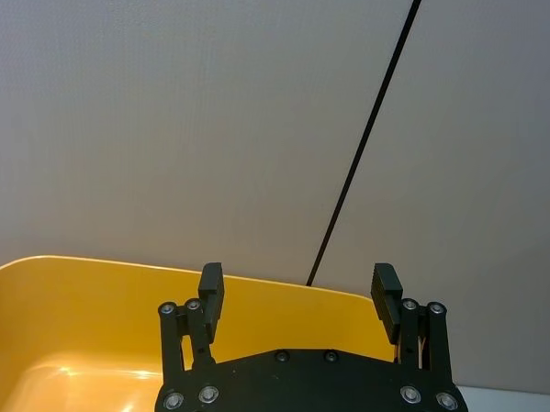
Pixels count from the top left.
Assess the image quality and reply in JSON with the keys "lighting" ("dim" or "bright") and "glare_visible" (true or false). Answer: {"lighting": "dim", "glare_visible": true}
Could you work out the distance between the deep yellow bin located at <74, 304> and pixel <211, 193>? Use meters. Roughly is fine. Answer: 0.15 m
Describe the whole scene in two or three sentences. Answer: A black two-fingered gripper with nothing between its open fingers is at the bottom of the view, in front of a glossy yellow container. Behind them is a plain greyish surface crossed by a thin, slanted black line.
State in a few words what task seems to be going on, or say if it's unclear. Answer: Unclear; the open gripper is near a bin
